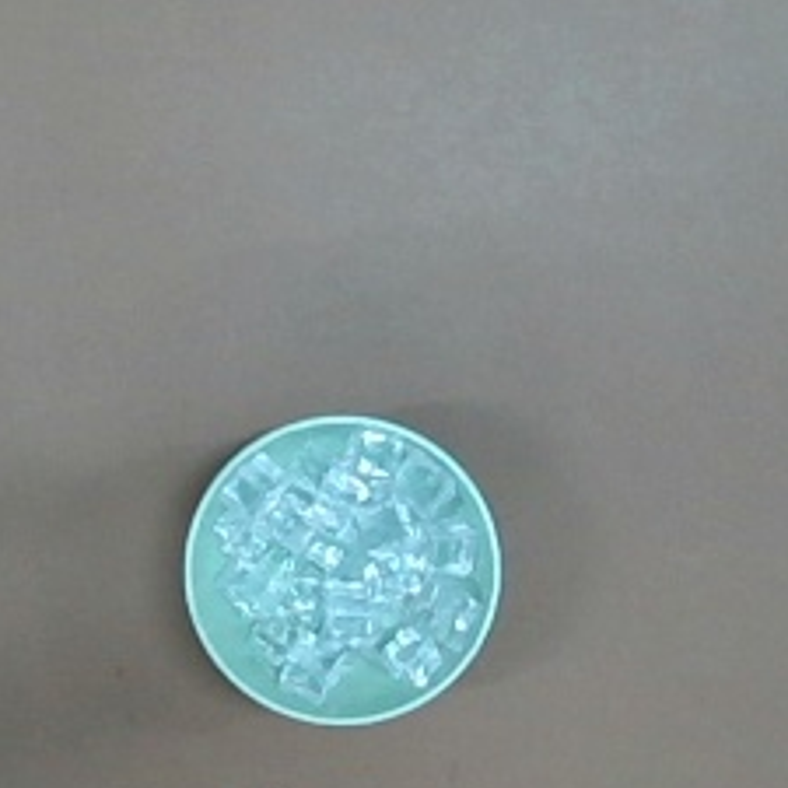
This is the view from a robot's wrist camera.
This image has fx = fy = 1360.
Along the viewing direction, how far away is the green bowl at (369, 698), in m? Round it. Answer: Roughly 0.59 m.
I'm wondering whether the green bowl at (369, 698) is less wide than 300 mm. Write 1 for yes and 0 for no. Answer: 1
